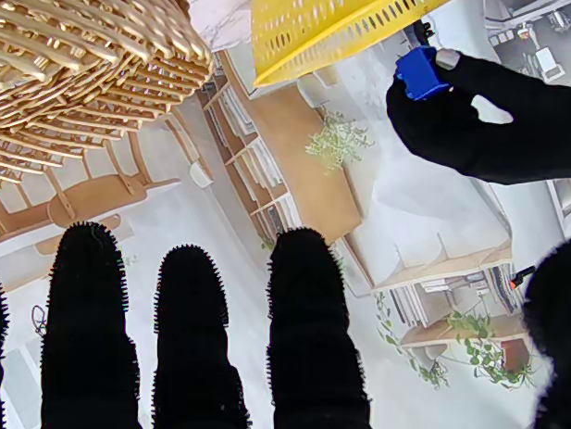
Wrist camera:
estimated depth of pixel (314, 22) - 340 millimetres.
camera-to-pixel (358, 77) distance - 1189 millimetres.
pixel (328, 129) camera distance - 1142 millimetres.
